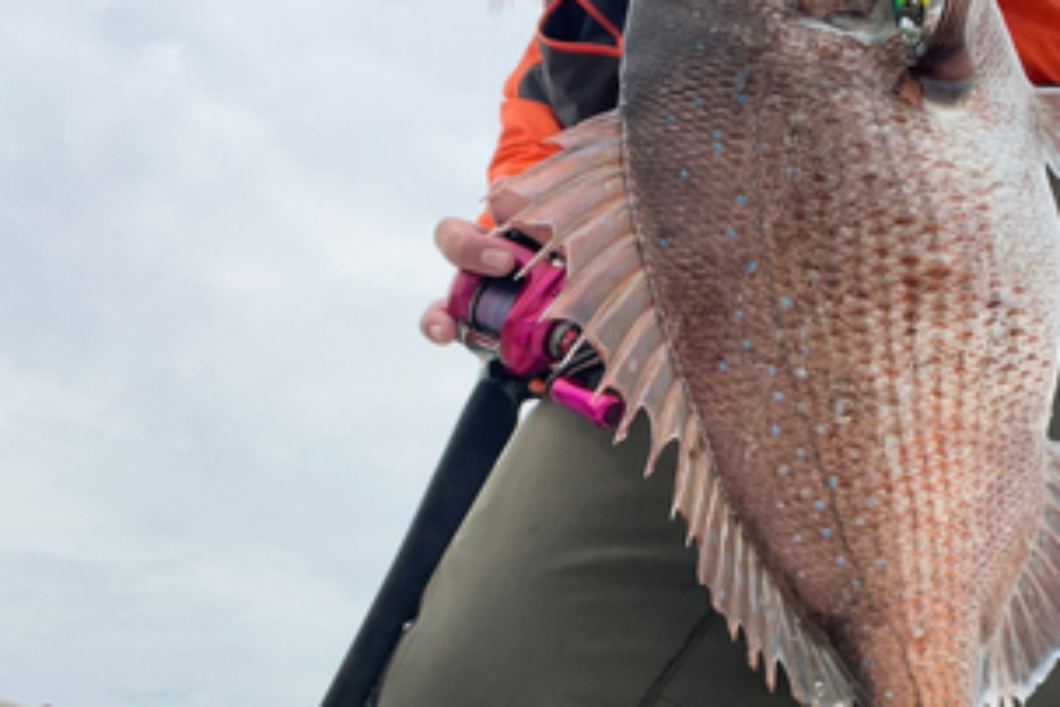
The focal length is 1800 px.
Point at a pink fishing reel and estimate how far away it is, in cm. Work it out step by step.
Location: (530, 330)
Edge pixels: (477, 274), (610, 428)
Size in the image = sqrt((610 - 477)^2 + (428 - 274)^2) = 203 px
True size ≈ 11.0 cm
Depth = focal length * true size / size in the image = 1800 * 11.0 / 203 = 97.5 cm
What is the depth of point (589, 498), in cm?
93.5
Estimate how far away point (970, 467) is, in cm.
69.0
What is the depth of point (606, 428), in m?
0.942
